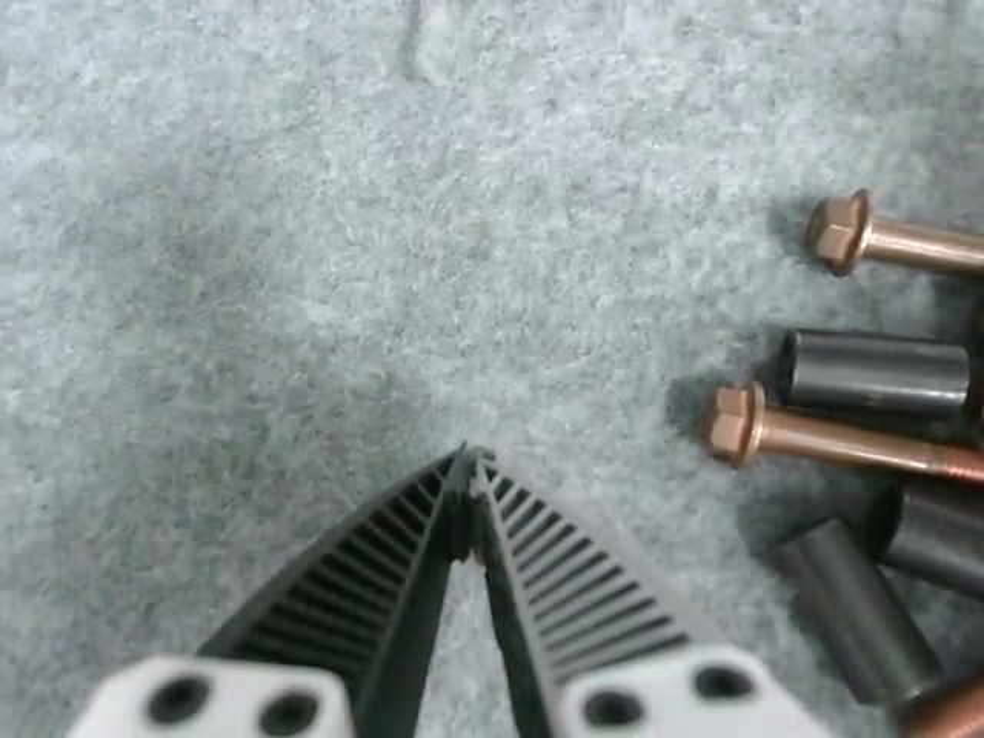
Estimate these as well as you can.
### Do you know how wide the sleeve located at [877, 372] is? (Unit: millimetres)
16 millimetres

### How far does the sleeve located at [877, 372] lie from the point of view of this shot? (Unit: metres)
0.150 metres

